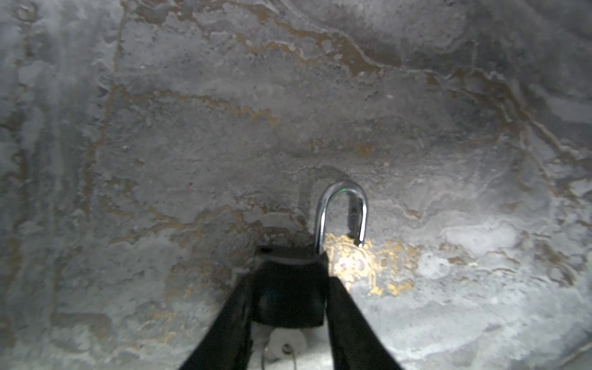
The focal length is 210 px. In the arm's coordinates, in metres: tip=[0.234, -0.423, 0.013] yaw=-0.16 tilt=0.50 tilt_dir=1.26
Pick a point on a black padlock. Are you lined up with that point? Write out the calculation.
Black padlock: at (288, 288)
Spot straight below the gripper: (289, 293)
Offset right in the picture ≈ -0.001 m
Offset up in the picture ≈ 0.007 m
Picture right, in the arm's axes = (cos(yaw), sin(yaw)) = (cos(-0.16), sin(-0.16)) = (0.987, -0.159)
Picture up, in the arm's axes = (-sin(yaw), cos(yaw)) = (0.159, 0.987)
Move = offset right * picture right + offset up * picture up = -0.001 * (0.987, -0.159) + 0.007 * (0.159, 0.987) = (0.000, 0.007) m
New position = tip + move = (0.234, -0.423) + (0.000, 0.007) = (0.234, -0.416) m
Length of the move = sqrt(0.000^2 + 0.007^2) = 0.007 m
Lined up (within 0.02 m)? 0.007 < 0.02, so yes
